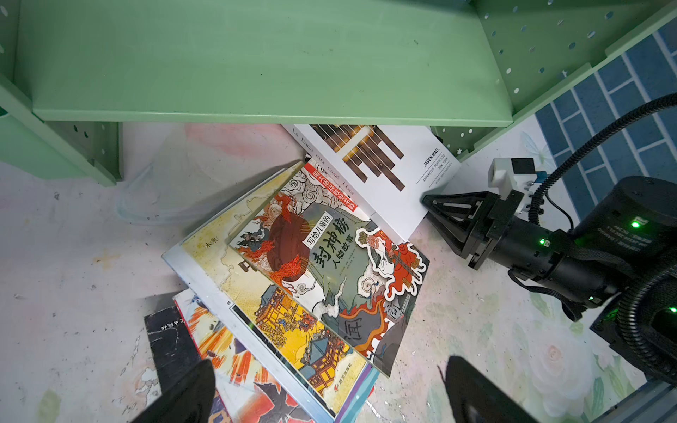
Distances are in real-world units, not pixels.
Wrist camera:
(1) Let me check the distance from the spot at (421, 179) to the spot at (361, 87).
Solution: 15.9cm
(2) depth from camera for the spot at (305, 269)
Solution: 28.2cm
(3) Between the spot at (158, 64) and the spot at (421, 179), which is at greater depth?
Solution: the spot at (421, 179)
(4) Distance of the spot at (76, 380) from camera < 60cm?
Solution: yes
